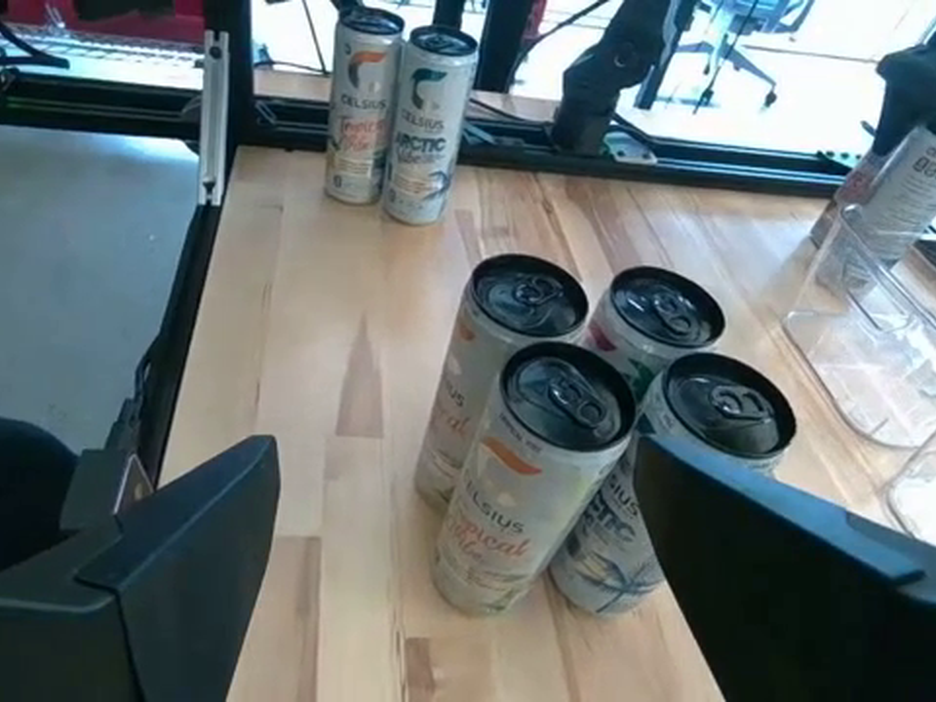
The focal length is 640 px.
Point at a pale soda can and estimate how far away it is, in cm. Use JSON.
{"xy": [365, 36], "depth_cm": 47.9}
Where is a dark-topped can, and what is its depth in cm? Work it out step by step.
Pixel: (656, 322)
Opposite edges: (613, 285), (682, 354)
Span in the image = √((682 - 613)² + (354 - 285)²) = 98 px
Physical span ≈ 4.6 cm
Distance = focal length · physical span / span in the image = 640 · 4.6 / 98 = 30.0 cm
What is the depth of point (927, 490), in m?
0.442
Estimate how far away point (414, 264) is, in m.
0.538
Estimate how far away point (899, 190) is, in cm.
52.2
